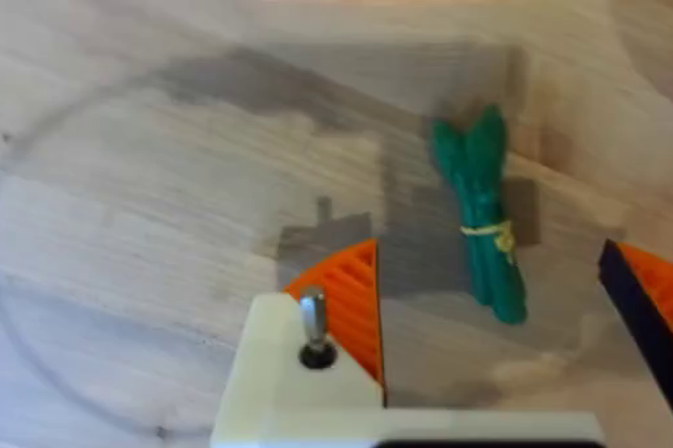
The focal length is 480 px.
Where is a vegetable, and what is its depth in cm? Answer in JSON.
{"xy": [481, 209], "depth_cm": 22.0}
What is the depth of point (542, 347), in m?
0.263
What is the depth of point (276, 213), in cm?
23.1
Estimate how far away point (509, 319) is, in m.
0.227
